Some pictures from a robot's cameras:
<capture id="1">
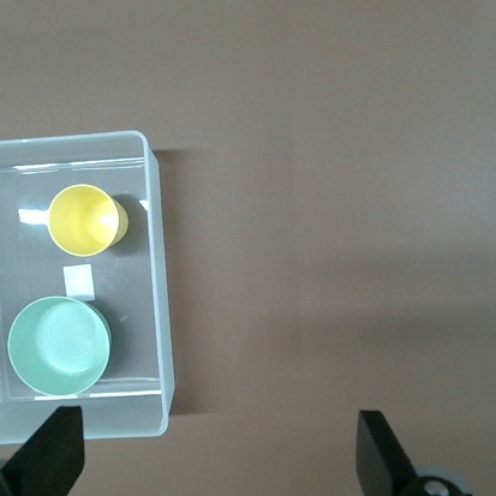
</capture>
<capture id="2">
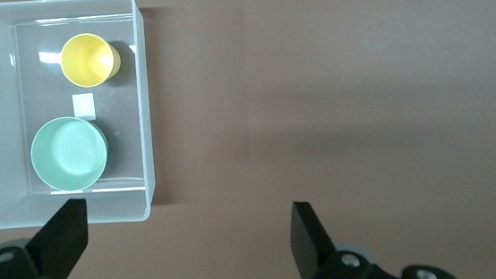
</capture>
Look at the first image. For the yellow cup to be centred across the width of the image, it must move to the right.
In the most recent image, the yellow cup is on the left.
